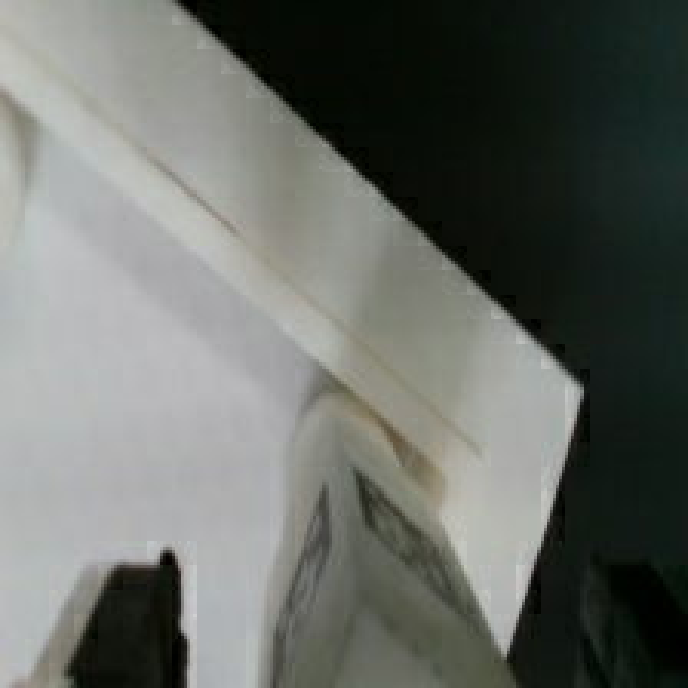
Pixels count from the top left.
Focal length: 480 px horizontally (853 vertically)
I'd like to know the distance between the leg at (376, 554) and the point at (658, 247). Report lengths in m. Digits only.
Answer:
0.126
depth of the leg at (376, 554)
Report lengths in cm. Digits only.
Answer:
7.3
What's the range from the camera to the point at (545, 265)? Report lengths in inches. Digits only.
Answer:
5.8
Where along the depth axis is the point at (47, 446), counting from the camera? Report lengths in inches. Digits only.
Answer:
5.4
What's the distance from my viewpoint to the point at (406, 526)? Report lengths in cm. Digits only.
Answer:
9.2
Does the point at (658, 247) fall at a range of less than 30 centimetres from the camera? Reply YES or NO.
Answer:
YES
